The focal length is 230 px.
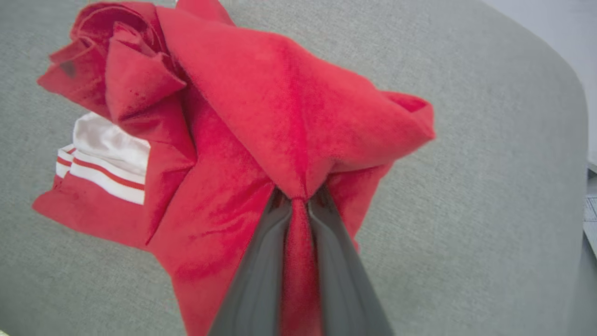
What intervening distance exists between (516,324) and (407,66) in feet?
0.78

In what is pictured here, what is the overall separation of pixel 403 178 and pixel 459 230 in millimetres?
62

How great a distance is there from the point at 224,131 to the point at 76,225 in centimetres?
11.8

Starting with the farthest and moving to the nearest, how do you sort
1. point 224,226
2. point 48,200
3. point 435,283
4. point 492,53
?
point 492,53 > point 435,283 > point 48,200 > point 224,226

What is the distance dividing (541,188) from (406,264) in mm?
163

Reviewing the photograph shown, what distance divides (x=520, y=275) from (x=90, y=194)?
0.34 meters

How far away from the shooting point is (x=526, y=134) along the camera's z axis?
0.21 metres

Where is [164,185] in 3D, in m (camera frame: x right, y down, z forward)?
(-0.071, 0.011, 0.123)

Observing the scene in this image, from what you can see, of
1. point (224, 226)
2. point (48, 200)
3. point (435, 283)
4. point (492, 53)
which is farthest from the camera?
point (492, 53)

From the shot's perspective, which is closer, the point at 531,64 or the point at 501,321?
the point at 501,321

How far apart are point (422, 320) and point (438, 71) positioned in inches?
8.31

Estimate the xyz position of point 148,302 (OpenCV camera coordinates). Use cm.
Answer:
(-9.8, 9.2, 14.7)

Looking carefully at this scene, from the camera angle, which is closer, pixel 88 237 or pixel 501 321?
pixel 88 237

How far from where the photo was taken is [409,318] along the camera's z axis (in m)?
0.16

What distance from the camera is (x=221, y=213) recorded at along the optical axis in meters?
0.11

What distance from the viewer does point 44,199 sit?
5.49 inches

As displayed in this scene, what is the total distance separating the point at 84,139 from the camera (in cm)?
13.9

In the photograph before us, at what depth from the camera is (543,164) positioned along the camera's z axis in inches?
8.32

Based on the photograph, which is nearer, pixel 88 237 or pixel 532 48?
pixel 88 237

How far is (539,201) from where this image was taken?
0.20 m

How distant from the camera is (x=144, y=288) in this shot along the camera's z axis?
147 mm

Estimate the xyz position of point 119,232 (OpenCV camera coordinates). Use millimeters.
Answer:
(-112, 43, 141)

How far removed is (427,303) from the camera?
0.17m
